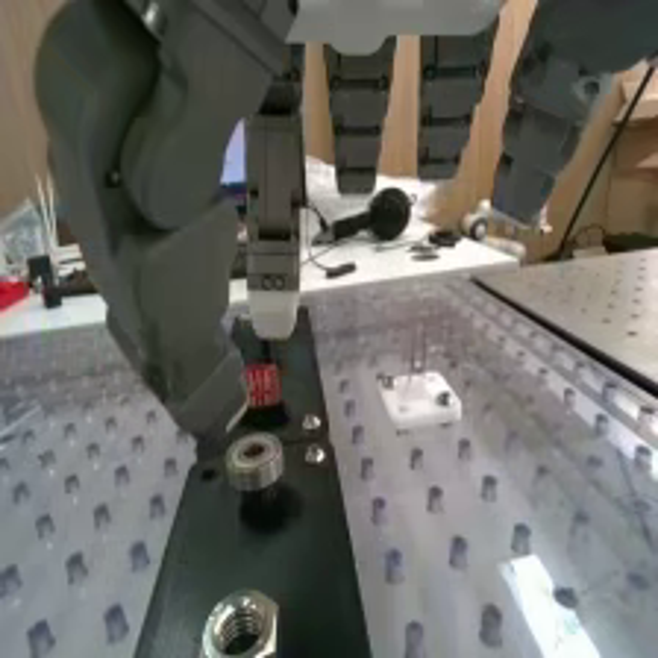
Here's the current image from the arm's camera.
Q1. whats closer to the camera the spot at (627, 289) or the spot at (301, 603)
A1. The spot at (301, 603)

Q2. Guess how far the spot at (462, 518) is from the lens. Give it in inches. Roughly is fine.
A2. Approx. 6 inches

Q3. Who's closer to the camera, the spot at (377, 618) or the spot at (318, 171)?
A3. The spot at (377, 618)

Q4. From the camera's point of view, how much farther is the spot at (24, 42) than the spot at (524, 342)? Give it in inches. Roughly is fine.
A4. Approx. 80 inches

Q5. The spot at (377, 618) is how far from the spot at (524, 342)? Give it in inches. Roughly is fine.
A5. Approx. 8 inches

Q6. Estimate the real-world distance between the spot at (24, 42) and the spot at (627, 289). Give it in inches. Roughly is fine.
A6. Approx. 122 inches

